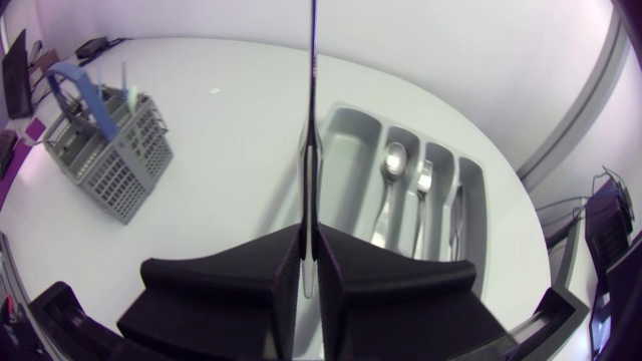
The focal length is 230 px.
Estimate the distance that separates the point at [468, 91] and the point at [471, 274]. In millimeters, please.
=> 685 mm.
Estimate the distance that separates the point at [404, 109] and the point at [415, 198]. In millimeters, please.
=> 230 mm.
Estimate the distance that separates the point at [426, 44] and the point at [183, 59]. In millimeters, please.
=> 660 mm.
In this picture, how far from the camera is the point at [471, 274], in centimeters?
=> 4.1 cm.
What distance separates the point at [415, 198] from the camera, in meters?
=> 0.325 m.
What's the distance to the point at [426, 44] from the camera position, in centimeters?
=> 47.4 cm.
